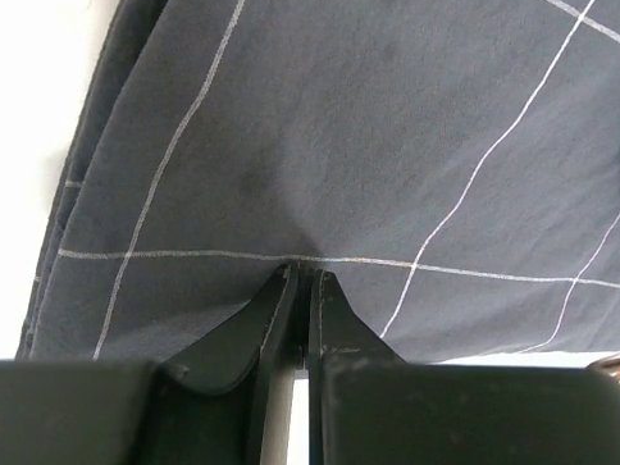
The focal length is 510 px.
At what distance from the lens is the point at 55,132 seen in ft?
0.317

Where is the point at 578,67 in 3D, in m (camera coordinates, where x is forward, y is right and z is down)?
(0.144, 0.079, -0.049)

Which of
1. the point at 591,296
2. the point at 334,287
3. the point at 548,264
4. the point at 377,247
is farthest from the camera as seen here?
the point at 591,296

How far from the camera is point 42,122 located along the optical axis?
9.5 centimetres

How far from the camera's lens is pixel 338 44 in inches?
4.23

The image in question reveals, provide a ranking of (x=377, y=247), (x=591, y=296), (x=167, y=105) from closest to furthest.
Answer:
(x=167, y=105) → (x=377, y=247) → (x=591, y=296)

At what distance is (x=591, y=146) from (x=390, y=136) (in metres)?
0.086

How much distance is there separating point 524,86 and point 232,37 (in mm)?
88

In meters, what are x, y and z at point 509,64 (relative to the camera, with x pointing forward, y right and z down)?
(0.132, 0.053, -0.045)

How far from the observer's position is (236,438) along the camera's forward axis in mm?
63

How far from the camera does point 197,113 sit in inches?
4.00

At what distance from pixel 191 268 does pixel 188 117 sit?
1.66 inches

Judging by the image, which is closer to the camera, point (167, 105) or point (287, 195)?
point (167, 105)

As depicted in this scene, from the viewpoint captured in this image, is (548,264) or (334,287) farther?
(548,264)

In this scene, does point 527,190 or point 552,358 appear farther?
point 552,358

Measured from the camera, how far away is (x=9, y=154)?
96mm

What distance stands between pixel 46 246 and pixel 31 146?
2.5 cm

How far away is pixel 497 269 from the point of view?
7.51 inches

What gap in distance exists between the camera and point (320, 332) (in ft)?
0.314

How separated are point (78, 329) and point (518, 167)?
0.449ft

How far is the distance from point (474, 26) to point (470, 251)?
8.3 centimetres

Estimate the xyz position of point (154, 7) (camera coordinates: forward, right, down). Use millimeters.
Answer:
(87, -27, -39)

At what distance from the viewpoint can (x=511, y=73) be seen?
0.134 metres
